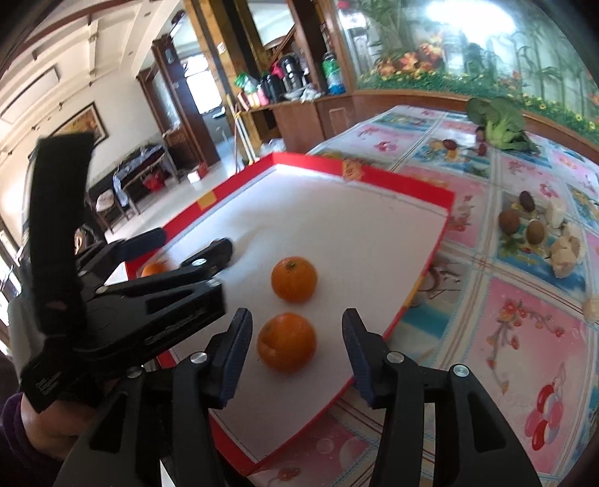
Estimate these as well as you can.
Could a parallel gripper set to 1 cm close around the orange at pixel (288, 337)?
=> No.
